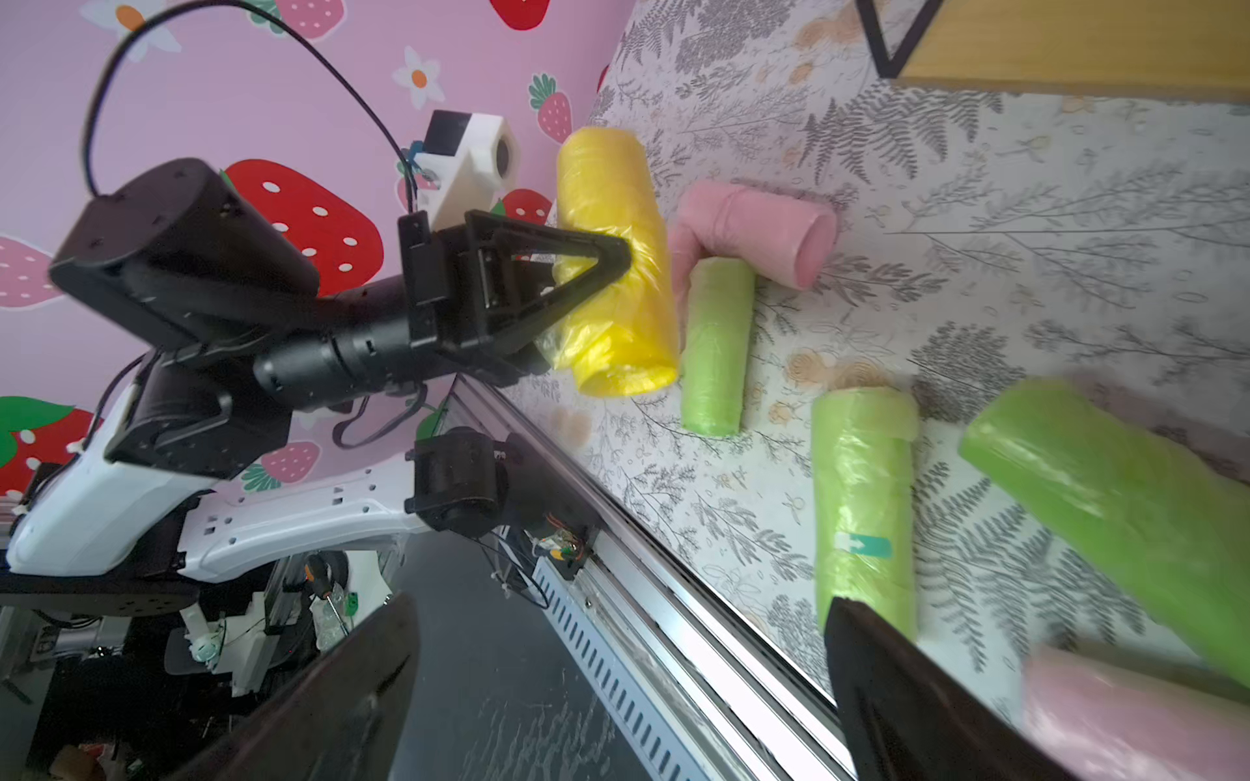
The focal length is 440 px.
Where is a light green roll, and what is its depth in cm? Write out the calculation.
Location: (722, 278)
Edge pixels: (708, 435), (725, 258)
Apparent size = √((725 - 708)² + (435 - 258)²) = 178 px
True size ≈ 13.8 cm
Depth = focal length × true size / apparent size = 440 × 13.8 / 178 = 34.1 cm
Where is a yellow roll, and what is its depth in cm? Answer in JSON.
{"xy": [618, 334], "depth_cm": 19.9}
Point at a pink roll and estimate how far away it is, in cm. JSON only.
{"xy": [1122, 725], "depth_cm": 17.8}
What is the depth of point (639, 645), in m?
0.378
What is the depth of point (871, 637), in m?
0.081
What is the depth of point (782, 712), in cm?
29.6
